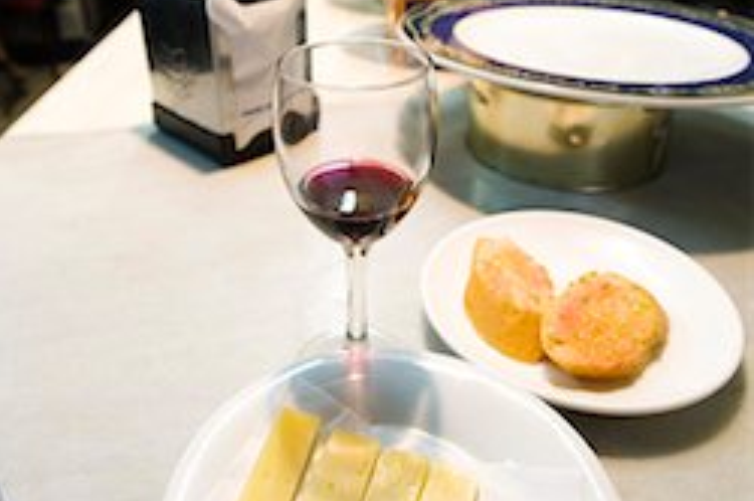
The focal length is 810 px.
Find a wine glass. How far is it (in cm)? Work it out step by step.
Pixel: (354, 146)
Edges: (354, 40), (357, 345)
Size in the image = √((357 - 354)² + (345 - 40)²) = 305 px
Real size ≈ 15.9 cm
Distance = focal length × real size / size in the image = 810 × 15.9 / 305 = 42.2 cm
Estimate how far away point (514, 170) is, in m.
0.595
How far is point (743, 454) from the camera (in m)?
0.361
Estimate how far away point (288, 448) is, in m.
0.337
